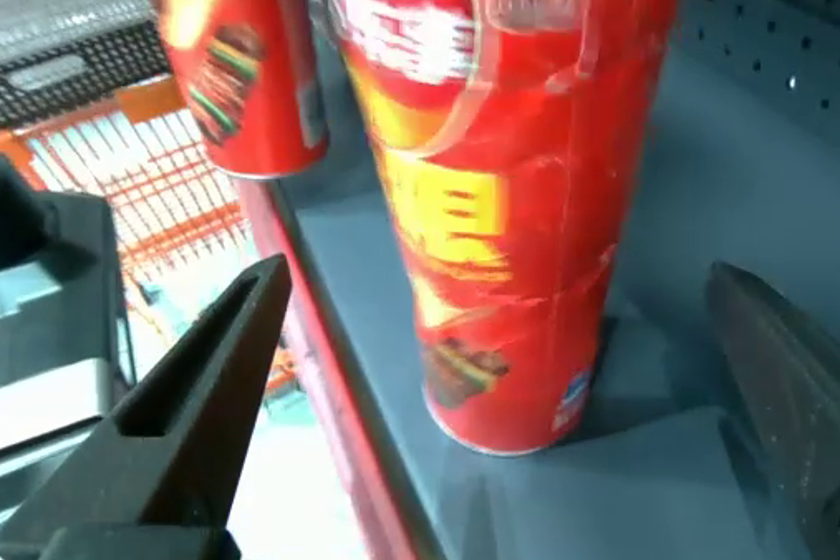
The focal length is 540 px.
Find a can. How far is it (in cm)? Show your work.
Position in the image: (239, 45)
Opposite edges: (181, 90), (315, 69)
Apparent size = √((315 - 181)² + (90 - 69)²) = 136 px
Physical size ≈ 6.3 cm
Distance from the camera = focal length × physical size / apparent size = 540 × 6.3 / 136 = 25.0 cm
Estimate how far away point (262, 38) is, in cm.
23.5
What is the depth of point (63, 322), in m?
0.406
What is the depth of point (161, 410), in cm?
8.1
